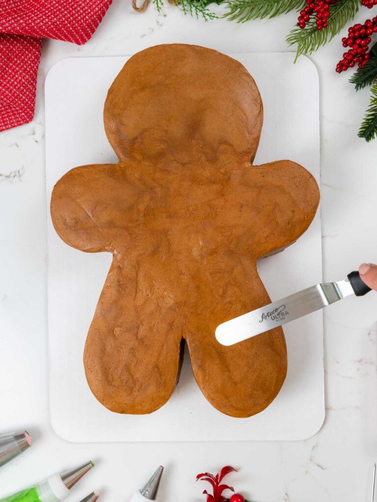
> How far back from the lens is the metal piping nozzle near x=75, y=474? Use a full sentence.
Looking through the camera, the metal piping nozzle near x=75, y=474 is about 900 millimetres away.
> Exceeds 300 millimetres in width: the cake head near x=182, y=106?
no
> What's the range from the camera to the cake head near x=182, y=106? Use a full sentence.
The distance between the lens and the cake head near x=182, y=106 is 823 millimetres.
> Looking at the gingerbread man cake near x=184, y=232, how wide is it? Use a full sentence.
To fit around the gingerbread man cake near x=184, y=232, the fingers should spread 273 millimetres.
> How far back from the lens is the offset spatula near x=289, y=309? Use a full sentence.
The range from the camera to the offset spatula near x=289, y=309 is 773 millimetres.
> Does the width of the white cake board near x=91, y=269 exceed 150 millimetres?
yes
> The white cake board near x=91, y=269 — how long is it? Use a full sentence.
Along its longest axis, the white cake board near x=91, y=269 measures 469 millimetres.
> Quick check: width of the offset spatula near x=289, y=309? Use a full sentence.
The estimated width of the offset spatula near x=289, y=309 is 24 millimetres.
